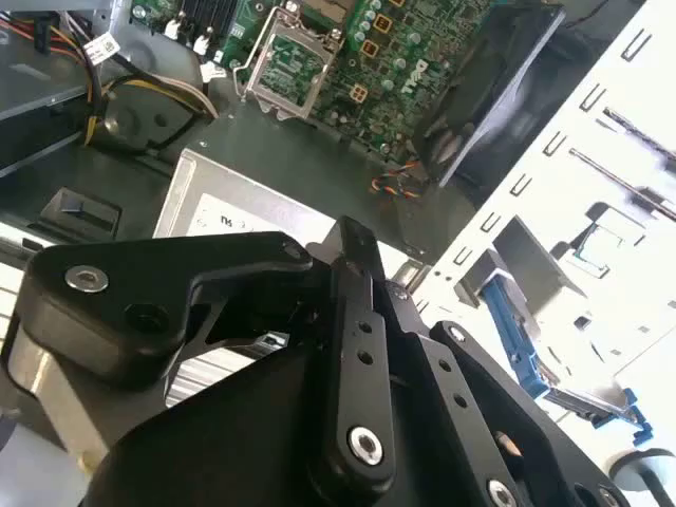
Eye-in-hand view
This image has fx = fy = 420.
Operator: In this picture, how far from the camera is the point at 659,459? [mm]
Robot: About 1938 millimetres from the camera.
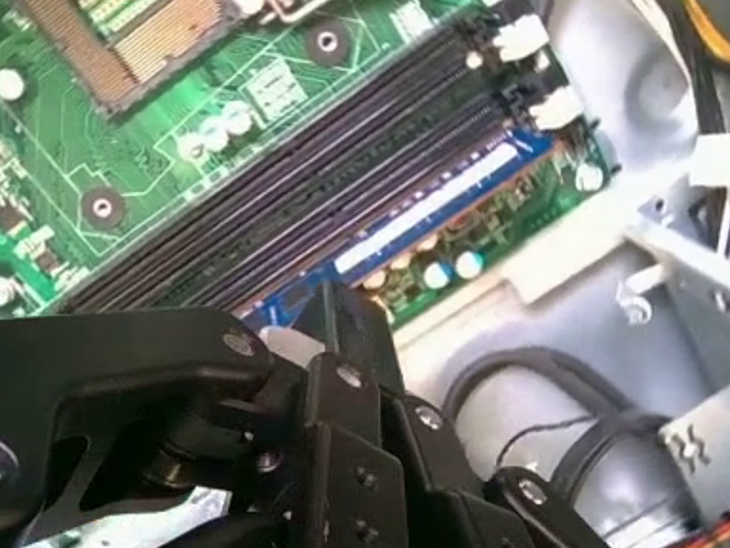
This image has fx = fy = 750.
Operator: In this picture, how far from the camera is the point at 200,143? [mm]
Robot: About 207 millimetres from the camera.
